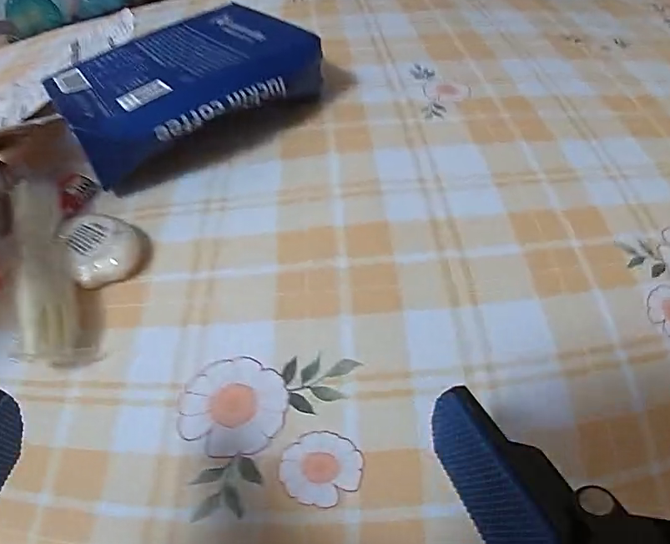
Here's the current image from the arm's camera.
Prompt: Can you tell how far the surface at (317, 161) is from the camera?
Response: 26.3 centimetres

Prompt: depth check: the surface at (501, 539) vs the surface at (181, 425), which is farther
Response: the surface at (181, 425)

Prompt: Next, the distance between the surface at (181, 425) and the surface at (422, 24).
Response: 35.5 centimetres

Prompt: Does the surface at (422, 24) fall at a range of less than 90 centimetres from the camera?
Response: yes

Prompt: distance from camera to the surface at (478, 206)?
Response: 23.2 centimetres

